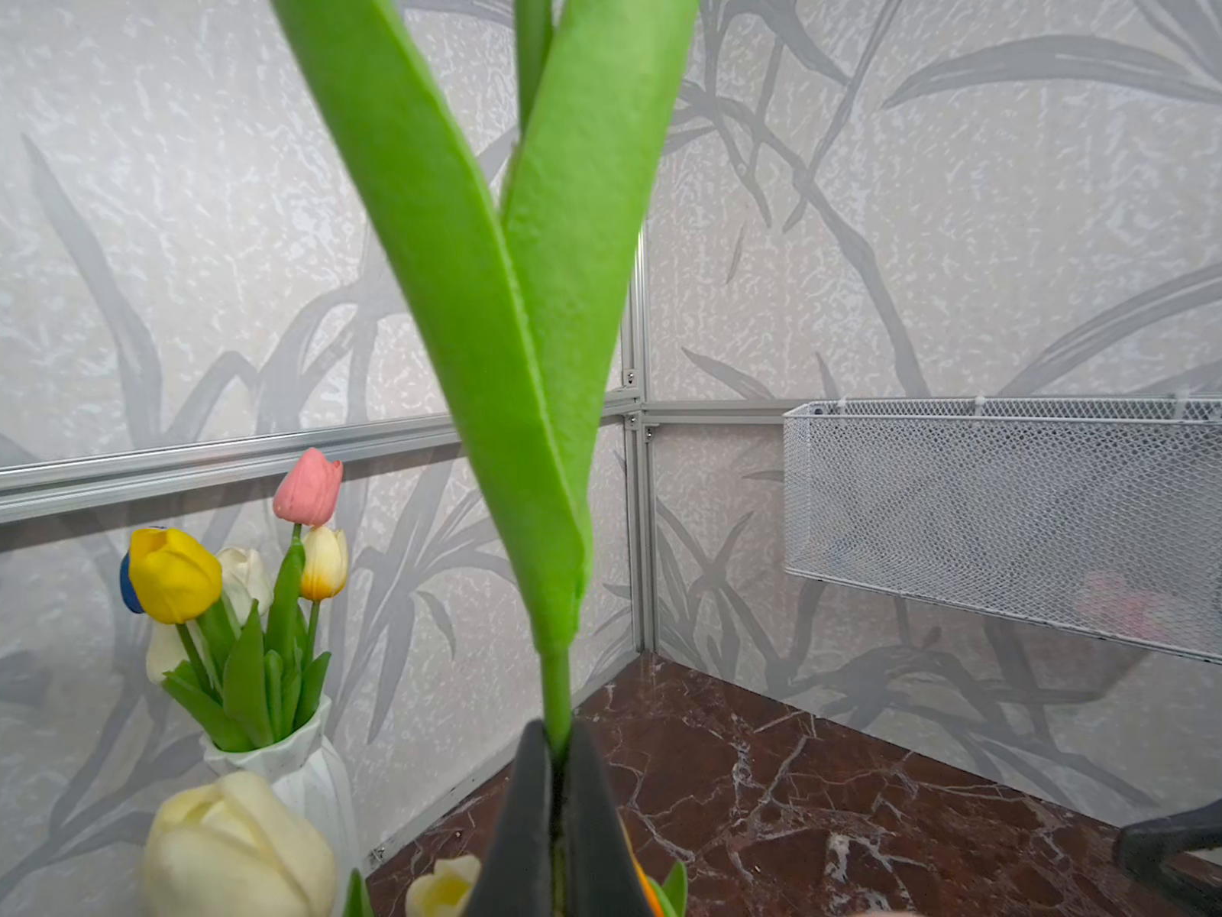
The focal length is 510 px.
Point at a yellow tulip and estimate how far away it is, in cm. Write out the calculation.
Location: (171, 565)
Endpoints: (175, 529), (175, 623)
Size in pixels = 623 - 529 = 94 px
Real size ≈ 4.2 cm
Distance = focal length × real size / size in pixels = 510 × 4.2 / 94 = 22.8 cm
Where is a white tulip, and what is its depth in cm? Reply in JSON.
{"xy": [237, 857], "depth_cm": 10.9}
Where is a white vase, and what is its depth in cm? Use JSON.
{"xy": [303, 769], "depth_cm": 31.3}
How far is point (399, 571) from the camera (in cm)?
55.2
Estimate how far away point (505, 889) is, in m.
0.06
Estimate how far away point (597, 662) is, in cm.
80.6
